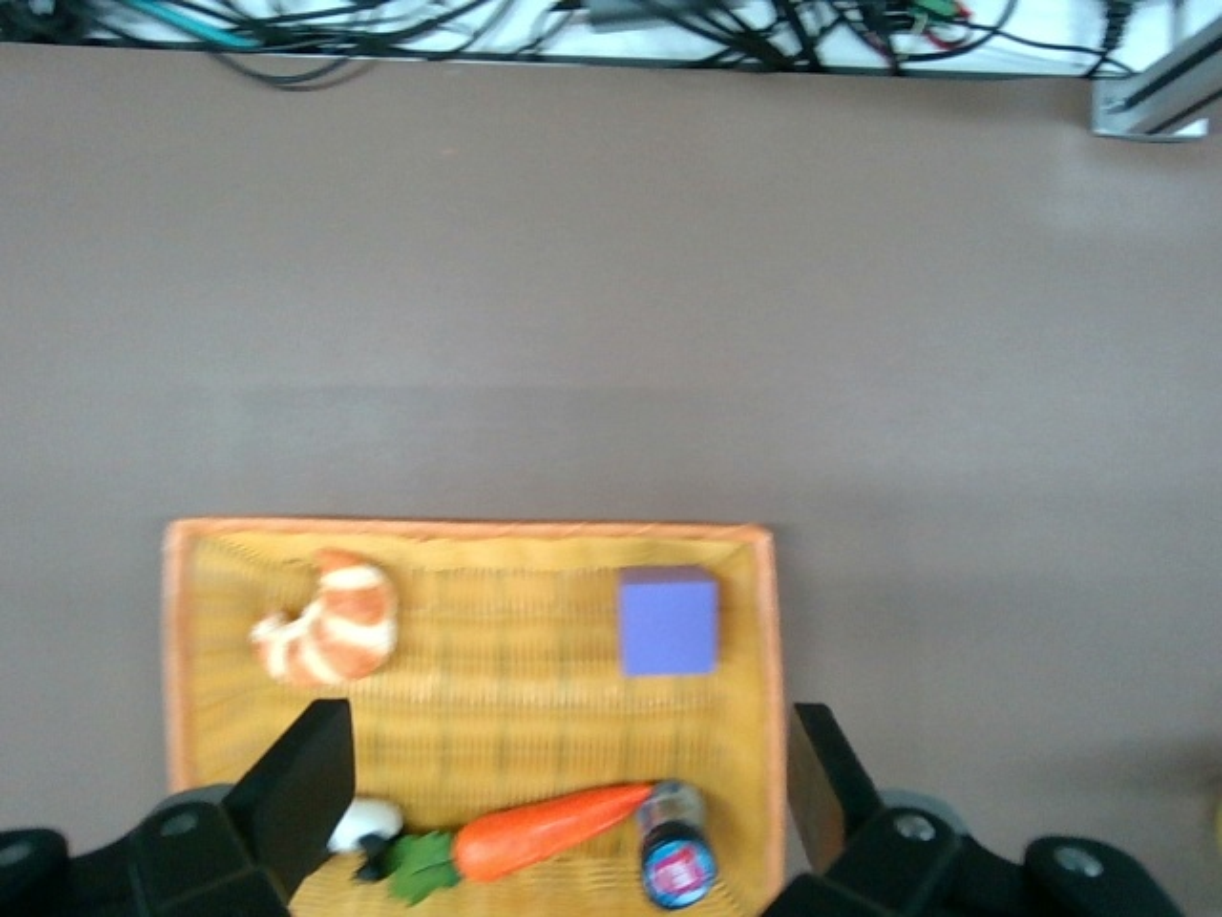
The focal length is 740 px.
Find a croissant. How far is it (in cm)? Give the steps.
Position in the image: (340, 639)
Edges: (286, 683), (381, 571)
Span in pixels = √((381 − 286)² + (683 − 571)²) = 147 px
Actual span ≈ 9.9 cm
Distance = focal length × actual span / span in pixels = 740 × 9.9 / 147 = 49.8 cm
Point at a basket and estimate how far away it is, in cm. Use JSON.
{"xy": [503, 705], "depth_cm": 54.3}
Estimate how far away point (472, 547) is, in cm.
50.5
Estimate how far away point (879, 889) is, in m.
0.089
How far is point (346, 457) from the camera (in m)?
0.544
